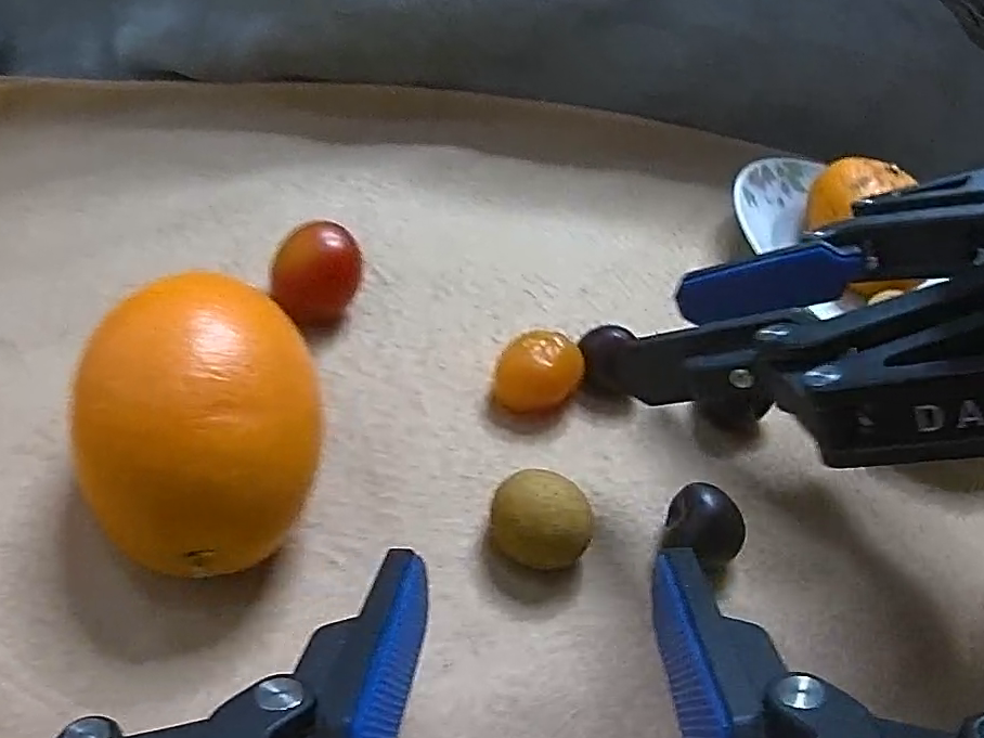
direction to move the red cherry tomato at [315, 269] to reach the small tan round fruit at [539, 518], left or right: right
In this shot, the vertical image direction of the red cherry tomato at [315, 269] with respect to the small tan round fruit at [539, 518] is up.
